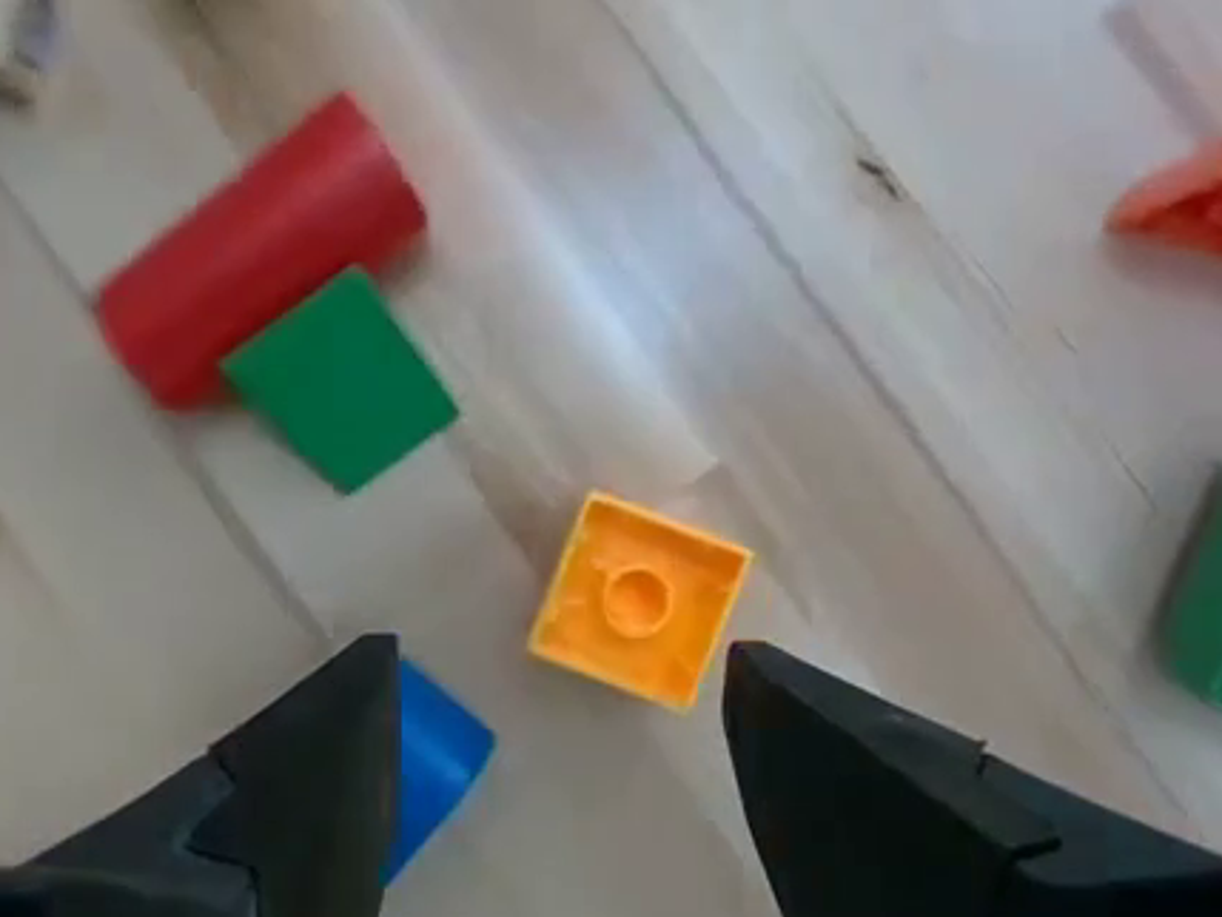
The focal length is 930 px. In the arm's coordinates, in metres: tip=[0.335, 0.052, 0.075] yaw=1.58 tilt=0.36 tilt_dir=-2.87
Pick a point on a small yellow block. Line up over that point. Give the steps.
Small yellow block: at (650, 573)
Spot straight below the gripper: (581, 615)
Gap right in the picture ≈ 0.012 m
Gap up in the picture ≈ 0.008 m
Picture right, in the arm's axes = (cos(yaw), sin(yaw)) = (cos(1.58), sin(1.58)) = (-0.009, 1.000)
Picture up, in the arm's axes = (-sin(yaw), cos(yaw)) = (-1.000, -0.009)
Move = gap right · picture right + gap up · picture up = 0.012 · (-0.009, 1.000) + 0.008 · (-1.000, -0.009) = (-0.008, 0.012) m
New position = tip + move = (0.335, 0.052) + (-0.008, 0.012) = (0.327, 0.064) m
Length of the move = √((-0.008)² + 0.012²) = 0.014 m
Lined up to begin with (within 0.02 m)? 0.014 < 0.02, so yes
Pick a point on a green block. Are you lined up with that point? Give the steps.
Green block: at (334, 374)
Spot straight below the gripper: (581, 615)
Gap right in the picture ≈ -0.047 m
Gap up in the picture ≈ 0.044 m
Picture right, in the arm's axes = (cos(yaw), sin(yaw)) = (cos(1.58), sin(1.58)) = (-0.009, 1.000)
Picture up, in the arm's axes = (-sin(yaw), cos(yaw)) = (-1.000, -0.009)
Move = gap right · picture right + gap up · picture up = -0.047 · (-0.009, 1.000) + 0.044 · (-1.000, -0.009) = (-0.044, -0.047) m
New position = tip + move = (0.335, 0.052) + (-0.044, -0.047) = (0.291, 0.005) m
Length of the move = √((-0.044)² + (-0.047)²) = 0.064 m
Lined up (within 0.02 m)? 0.064 ≥ 0.02, so no
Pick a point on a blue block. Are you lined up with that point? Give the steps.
Blue block: at (448, 741)
Spot straight below the gripper: (581, 615)
Gap right in the picture ≈ -0.025 m
Gap up in the picture ≈ -0.024 m
Picture right, in the arm's axes = (cos(yaw), sin(yaw)) = (cos(1.58), sin(1.58)) = (-0.009, 1.000)
Picture up, in the arm's axes = (-sin(yaw), cos(yaw)) = (-1.000, -0.009)
Move = gap right · picture right + gap up · picture up = -0.025 · (-0.009, 1.000) + (-0.024) · (-1.000, -0.009) = (0.024, -0.025) m
New position = tip + move = (0.335, 0.052) + (0.024, -0.025) = (0.359, 0.027) m
Length of the move = √(0.024² + (-0.025)²) = 0.035 m
Lined up (within 0.02 m)? 0.035 ≥ 0.02, so no
